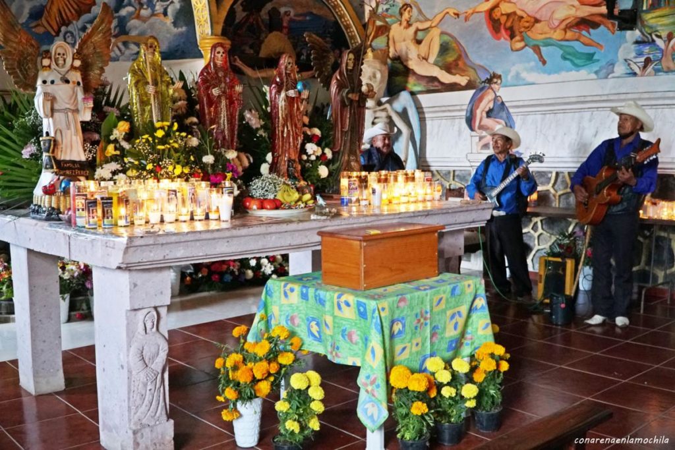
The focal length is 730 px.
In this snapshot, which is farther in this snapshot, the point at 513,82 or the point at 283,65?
the point at 513,82

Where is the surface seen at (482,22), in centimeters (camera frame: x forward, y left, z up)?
(959, -192, 268)

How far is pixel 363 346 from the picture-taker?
3762 millimetres

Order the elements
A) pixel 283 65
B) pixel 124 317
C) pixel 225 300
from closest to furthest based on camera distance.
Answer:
1. pixel 124 317
2. pixel 283 65
3. pixel 225 300

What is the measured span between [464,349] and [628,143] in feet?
11.3

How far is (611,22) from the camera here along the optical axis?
8289 mm

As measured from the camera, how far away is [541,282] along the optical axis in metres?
8.03

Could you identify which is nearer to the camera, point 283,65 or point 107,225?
point 107,225

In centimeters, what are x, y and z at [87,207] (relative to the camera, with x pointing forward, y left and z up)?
(413, 142, 10)

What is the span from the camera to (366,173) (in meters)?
5.92

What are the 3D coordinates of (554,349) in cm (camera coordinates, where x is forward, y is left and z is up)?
(609, -181, -104)

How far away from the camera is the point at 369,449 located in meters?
3.91

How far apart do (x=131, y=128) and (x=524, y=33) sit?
214 inches

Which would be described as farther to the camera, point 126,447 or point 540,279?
point 540,279

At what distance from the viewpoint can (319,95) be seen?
11500 millimetres

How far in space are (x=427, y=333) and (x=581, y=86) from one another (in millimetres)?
5695

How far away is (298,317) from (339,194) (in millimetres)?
2738

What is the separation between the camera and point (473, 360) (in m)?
4.31

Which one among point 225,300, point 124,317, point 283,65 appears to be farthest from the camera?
point 225,300

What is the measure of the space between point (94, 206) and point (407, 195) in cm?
278

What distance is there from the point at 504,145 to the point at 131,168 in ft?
13.9

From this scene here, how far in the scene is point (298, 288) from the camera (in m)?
4.12

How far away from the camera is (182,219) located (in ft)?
14.8
